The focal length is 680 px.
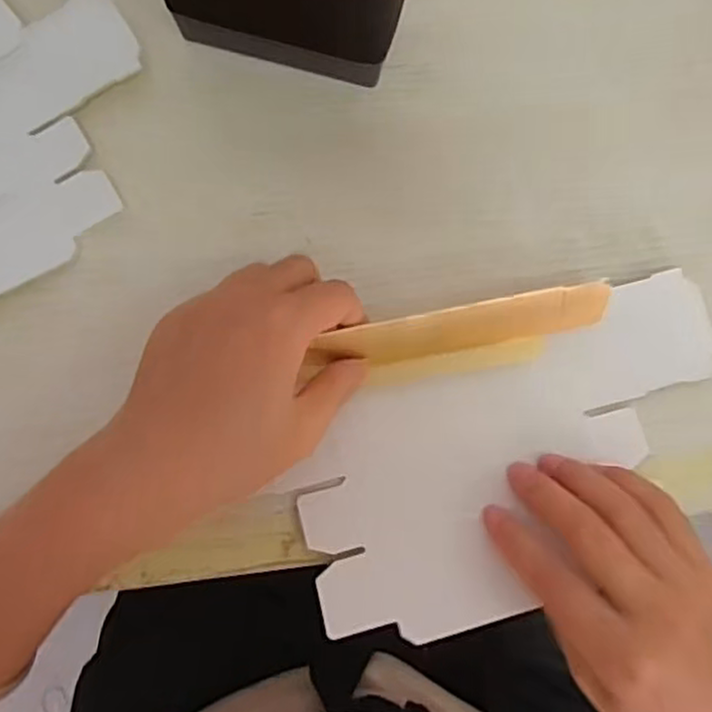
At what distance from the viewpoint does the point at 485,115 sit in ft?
1.12

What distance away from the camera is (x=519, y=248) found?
325mm

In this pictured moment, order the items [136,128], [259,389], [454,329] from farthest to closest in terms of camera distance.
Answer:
[136,128] → [454,329] → [259,389]

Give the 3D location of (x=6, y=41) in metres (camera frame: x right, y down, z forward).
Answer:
(-0.179, -0.161, 0.325)

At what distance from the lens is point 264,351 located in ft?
0.82

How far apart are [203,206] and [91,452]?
0.451 feet

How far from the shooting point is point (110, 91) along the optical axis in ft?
1.08

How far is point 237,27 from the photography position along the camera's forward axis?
1.028ft

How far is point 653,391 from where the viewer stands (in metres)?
0.32

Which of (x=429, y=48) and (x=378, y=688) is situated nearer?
(x=429, y=48)

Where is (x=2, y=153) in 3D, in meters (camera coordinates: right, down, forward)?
(-0.177, -0.101, 0.325)

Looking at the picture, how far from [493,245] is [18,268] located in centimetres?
22.8

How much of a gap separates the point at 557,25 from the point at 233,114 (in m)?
0.19

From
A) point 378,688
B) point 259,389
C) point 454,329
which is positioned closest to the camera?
point 259,389

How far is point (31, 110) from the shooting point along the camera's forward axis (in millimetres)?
327

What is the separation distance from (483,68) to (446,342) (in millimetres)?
156

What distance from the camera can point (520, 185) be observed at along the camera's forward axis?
33.4cm

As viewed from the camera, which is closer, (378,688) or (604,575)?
(604,575)

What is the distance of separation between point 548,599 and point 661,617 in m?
0.04

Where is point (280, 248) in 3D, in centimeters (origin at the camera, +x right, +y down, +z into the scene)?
(-3.7, -5.4, 32.7)

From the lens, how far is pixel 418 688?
424 mm

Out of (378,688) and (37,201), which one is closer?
(37,201)

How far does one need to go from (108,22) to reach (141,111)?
4.7 cm
